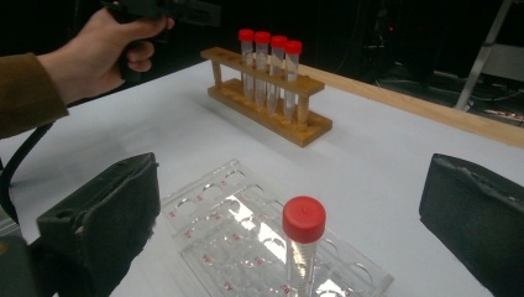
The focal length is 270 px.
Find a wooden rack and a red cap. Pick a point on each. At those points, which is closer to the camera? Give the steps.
Wooden rack: at (310, 125), depth ≈ 39.2 cm
Red cap: at (304, 212), depth ≈ 12.9 cm
Compare the depths: 12.9 < 39.2
Answer: red cap
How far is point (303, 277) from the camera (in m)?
0.15
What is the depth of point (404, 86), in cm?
185.4
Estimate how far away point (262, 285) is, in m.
0.16
